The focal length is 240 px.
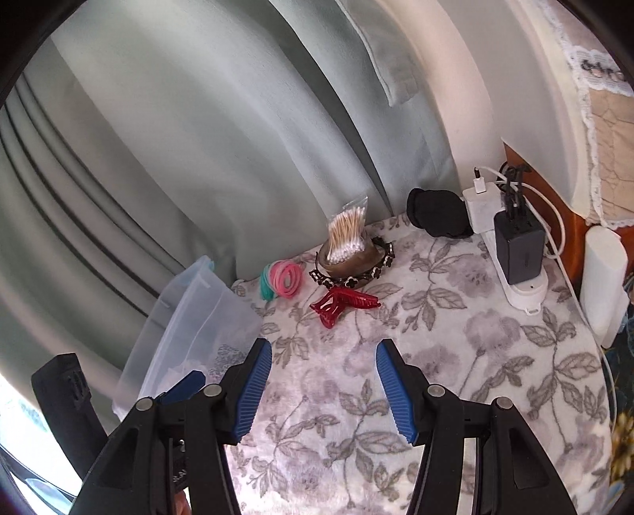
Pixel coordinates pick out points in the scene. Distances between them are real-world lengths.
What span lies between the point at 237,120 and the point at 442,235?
1.106 feet

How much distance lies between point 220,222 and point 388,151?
34.7 centimetres

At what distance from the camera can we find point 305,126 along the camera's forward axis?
10.71 inches

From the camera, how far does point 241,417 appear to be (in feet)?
0.225

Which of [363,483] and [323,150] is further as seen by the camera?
[323,150]

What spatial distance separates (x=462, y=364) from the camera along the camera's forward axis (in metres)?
0.201

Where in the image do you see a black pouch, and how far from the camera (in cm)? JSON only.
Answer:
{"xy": [438, 214], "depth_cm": 29.7}

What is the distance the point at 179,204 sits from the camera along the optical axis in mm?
422

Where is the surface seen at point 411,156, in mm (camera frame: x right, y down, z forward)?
(135, -177, 309)

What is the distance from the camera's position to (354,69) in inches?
8.18

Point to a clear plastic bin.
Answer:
(190, 317)

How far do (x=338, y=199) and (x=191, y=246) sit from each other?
0.368m

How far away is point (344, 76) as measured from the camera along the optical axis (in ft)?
0.703

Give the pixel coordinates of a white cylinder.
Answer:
(604,277)

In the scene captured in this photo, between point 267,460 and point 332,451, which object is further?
point 267,460

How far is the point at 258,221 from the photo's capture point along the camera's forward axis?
1.467 ft

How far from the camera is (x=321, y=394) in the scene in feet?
0.907

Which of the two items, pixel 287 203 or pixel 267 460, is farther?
pixel 287 203

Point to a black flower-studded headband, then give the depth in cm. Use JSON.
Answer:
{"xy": [350, 280], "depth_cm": 32.5}

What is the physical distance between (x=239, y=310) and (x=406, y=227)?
0.316 meters

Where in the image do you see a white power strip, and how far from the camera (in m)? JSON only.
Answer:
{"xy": [517, 288], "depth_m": 0.184}

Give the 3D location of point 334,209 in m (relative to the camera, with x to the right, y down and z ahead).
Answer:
(0.023, -0.110, 0.386)
